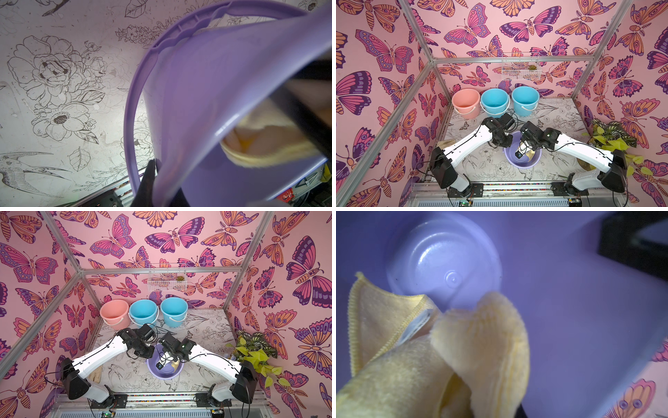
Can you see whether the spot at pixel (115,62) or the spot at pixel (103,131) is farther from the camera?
spot at pixel (103,131)

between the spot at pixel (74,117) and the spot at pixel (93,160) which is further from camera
spot at pixel (93,160)

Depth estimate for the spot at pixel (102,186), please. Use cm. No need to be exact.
29

